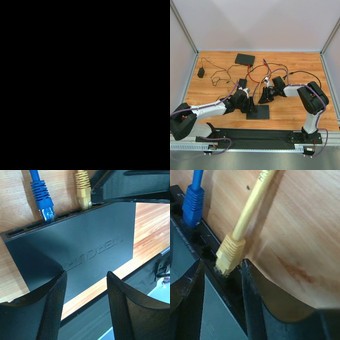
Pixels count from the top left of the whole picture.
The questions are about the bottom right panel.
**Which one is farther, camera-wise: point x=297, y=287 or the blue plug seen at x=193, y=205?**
The blue plug seen at x=193, y=205 is the farther one.

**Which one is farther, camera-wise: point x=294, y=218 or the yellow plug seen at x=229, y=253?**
The yellow plug seen at x=229, y=253 is the farther one.

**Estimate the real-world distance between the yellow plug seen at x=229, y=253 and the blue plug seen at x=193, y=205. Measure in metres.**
Close to 0.042 metres.

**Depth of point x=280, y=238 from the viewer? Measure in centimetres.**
Roughly 12.9 centimetres.

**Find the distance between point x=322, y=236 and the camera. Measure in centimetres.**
Looks like 10.9 centimetres.

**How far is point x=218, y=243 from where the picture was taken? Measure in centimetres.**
Around 17.6 centimetres.

